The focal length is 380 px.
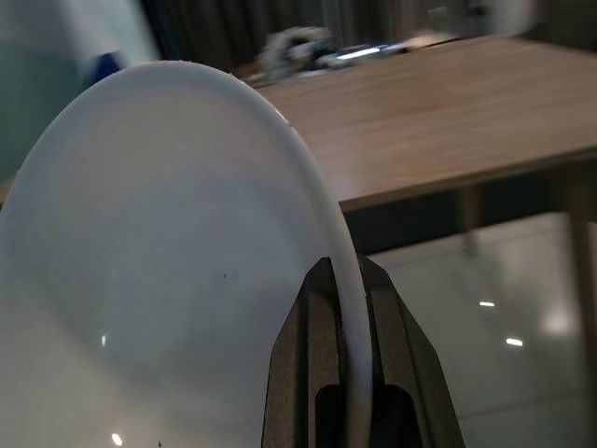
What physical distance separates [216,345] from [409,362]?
7.2 cm

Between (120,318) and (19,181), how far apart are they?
0.07 m

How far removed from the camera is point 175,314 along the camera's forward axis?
13.4 cm

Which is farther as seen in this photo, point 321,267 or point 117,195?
point 117,195

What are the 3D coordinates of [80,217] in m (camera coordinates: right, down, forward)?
(-0.086, 0.000, 0.149)

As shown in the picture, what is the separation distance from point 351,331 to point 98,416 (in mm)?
106

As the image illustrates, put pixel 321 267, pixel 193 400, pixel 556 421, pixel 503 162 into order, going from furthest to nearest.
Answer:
pixel 556 421 → pixel 503 162 → pixel 193 400 → pixel 321 267

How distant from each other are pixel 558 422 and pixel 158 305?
914mm

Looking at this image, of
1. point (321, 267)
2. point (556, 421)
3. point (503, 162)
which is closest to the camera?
point (321, 267)

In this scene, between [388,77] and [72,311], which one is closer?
[72,311]

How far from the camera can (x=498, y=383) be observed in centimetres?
82.4

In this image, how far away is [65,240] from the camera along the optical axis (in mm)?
151

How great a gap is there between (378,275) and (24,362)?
13.1 cm

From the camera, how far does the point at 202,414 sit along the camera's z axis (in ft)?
0.40

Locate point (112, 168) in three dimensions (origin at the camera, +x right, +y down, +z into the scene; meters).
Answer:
(-0.069, -0.019, 0.141)

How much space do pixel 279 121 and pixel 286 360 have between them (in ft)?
0.17

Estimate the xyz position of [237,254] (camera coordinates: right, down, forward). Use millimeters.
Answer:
(-19, 12, 121)

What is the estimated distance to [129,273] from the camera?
0.490 feet

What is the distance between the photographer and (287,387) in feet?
0.21

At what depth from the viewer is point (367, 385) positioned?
0.07 metres

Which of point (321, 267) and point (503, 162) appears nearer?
point (321, 267)

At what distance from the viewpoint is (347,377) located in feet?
0.23

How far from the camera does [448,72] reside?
2.508 ft
